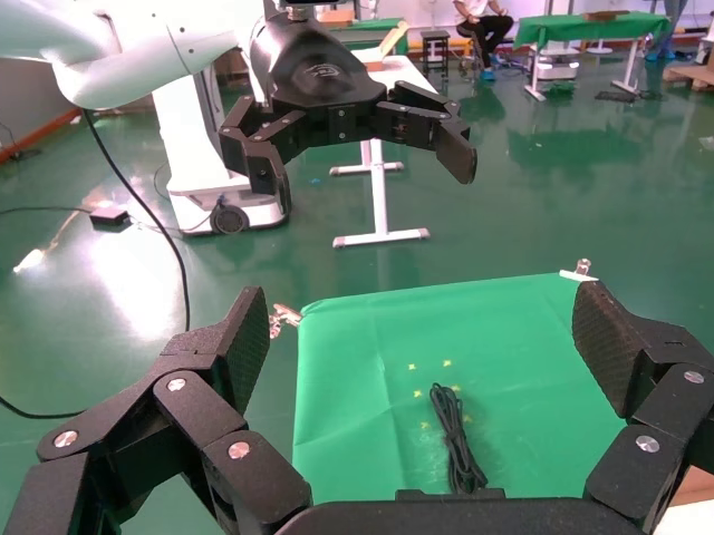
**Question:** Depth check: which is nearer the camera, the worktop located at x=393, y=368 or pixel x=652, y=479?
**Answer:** pixel x=652, y=479

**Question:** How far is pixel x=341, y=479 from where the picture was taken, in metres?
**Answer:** 0.636

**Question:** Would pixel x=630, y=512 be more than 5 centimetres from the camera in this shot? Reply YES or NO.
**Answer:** YES

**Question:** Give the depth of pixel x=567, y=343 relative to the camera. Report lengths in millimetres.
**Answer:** 809

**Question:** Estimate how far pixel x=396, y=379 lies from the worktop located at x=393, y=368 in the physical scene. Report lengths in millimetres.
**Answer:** 27

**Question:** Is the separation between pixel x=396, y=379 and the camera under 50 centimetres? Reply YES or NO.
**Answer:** NO

